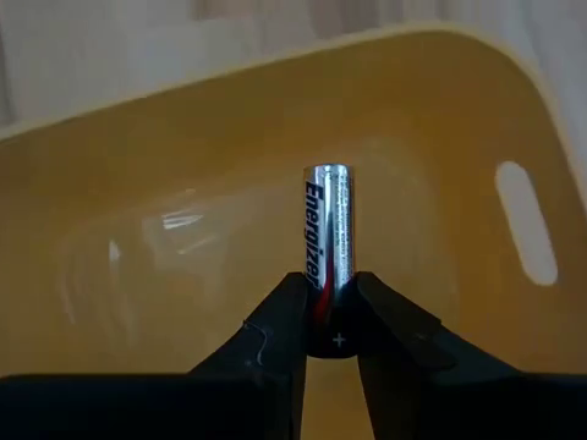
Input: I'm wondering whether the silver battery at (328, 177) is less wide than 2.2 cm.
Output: yes
